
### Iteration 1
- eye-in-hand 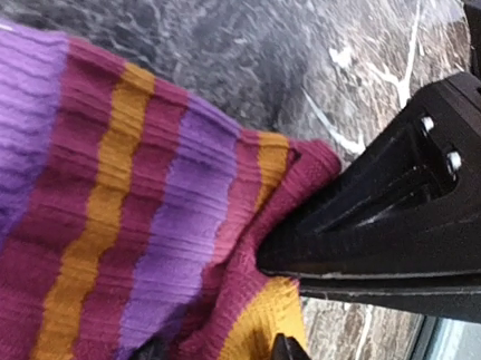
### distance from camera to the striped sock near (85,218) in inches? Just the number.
3.3


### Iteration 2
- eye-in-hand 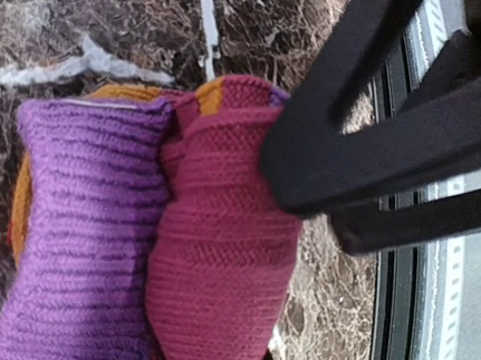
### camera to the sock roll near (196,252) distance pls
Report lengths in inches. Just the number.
2.8

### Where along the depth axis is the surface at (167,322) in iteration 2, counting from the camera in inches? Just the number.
2.9

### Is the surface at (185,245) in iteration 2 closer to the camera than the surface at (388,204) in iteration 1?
yes


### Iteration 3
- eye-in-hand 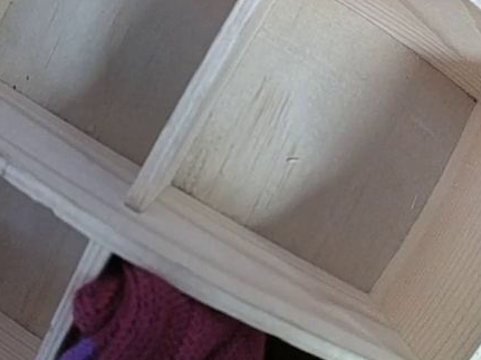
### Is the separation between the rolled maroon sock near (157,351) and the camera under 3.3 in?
yes


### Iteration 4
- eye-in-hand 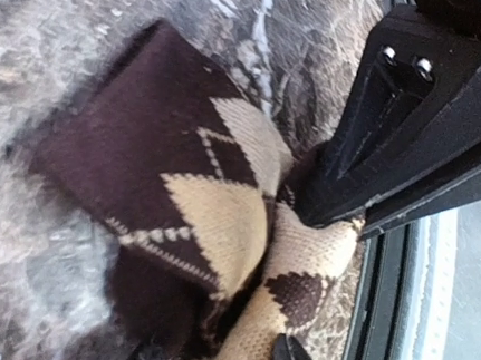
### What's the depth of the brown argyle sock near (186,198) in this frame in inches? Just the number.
3.6

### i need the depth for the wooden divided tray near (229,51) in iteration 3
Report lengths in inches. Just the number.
2.6


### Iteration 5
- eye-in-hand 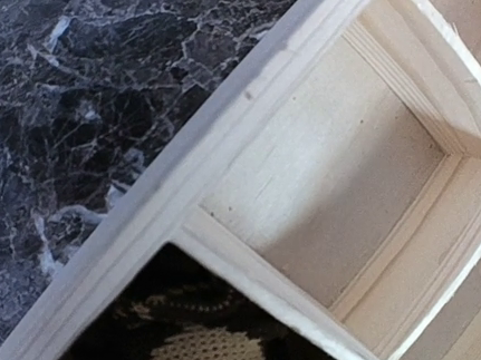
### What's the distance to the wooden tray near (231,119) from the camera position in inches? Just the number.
2.3

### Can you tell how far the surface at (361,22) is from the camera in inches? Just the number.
4.0

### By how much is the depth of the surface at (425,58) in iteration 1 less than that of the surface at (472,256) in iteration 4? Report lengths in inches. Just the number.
1.7

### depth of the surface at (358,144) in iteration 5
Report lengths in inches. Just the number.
4.8


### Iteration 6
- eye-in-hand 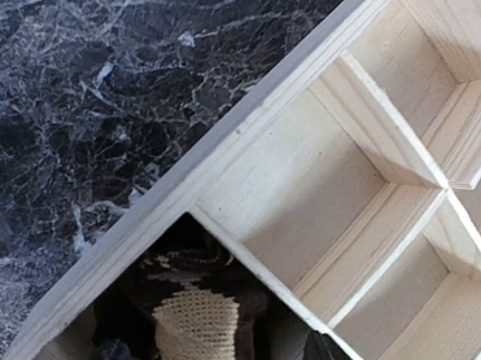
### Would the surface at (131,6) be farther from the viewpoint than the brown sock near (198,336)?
yes

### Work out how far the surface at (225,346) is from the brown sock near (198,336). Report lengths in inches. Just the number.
0.4

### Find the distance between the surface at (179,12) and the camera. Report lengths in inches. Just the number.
5.9

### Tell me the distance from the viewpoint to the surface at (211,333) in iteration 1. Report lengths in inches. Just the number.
3.9

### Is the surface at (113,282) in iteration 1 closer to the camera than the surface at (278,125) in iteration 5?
yes

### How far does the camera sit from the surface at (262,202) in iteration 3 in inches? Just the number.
4.3

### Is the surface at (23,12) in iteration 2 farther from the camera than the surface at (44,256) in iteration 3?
no

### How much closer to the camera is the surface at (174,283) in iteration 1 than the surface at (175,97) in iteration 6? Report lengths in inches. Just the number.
2.1

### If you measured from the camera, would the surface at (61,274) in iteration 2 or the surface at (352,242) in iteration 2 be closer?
surface at (61,274) in iteration 2

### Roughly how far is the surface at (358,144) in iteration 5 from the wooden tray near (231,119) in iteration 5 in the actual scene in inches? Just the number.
2.9

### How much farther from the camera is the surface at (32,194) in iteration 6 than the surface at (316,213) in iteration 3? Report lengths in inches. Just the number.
1.2

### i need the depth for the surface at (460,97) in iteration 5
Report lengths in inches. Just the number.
3.8

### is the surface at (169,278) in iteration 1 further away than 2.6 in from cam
yes

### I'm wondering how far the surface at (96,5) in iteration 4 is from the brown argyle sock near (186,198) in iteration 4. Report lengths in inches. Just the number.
2.8

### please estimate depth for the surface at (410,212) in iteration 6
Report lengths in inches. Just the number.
5.8

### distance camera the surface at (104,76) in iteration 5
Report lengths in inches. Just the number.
4.0

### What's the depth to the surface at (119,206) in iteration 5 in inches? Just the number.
4.3

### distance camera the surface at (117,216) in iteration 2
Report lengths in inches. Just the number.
3.1

